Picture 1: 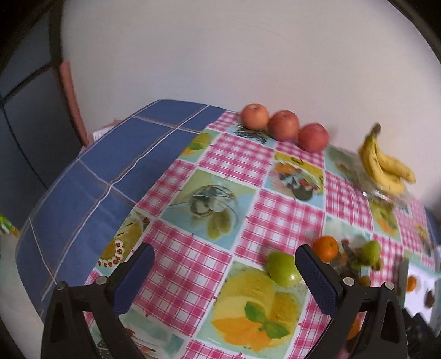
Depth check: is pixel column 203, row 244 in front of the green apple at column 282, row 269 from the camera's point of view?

no

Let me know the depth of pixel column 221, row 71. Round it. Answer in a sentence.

It's about 39 cm away.

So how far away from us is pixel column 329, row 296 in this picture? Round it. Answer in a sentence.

It's about 6 cm away.

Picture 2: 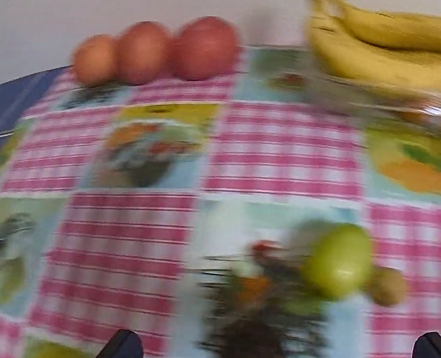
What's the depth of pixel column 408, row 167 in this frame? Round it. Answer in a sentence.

Pixel column 408, row 167 sits about 23 cm away.

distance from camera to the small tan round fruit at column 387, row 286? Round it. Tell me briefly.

16 cm or so.

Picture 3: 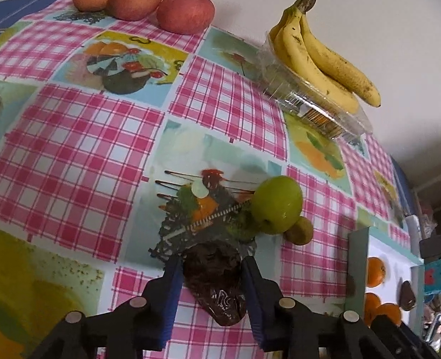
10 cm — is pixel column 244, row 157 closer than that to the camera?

no

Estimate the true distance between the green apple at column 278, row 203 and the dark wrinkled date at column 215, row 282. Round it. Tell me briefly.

About 7 cm.

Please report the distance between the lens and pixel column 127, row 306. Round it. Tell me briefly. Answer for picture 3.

Approximately 7 cm.

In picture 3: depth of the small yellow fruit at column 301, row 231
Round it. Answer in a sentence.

It's roughly 16 cm from the lens.

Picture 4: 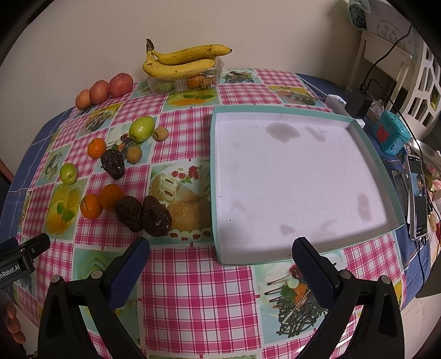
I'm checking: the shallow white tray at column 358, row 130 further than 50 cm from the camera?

no

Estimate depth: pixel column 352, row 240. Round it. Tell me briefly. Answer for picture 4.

Close to 16 cm.

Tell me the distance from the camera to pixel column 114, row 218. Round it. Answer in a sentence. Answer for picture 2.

I'd estimate 25 cm.

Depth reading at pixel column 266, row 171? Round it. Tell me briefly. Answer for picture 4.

Roughly 21 cm.

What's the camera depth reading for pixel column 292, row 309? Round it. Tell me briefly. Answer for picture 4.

13 cm, roughly.

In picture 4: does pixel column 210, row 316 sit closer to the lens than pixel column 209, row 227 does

yes

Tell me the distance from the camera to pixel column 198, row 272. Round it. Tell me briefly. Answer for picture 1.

Around 19 cm.

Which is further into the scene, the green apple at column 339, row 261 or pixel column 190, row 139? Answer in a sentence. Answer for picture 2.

The more distant is pixel column 190, row 139.

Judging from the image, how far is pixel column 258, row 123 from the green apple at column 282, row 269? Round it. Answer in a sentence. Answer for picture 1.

It comes to 32 cm.

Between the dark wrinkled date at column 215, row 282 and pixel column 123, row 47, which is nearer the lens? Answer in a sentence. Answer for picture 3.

The nearer one is the dark wrinkled date at column 215, row 282.

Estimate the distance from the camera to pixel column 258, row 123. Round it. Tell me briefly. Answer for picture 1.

Close to 37 cm.

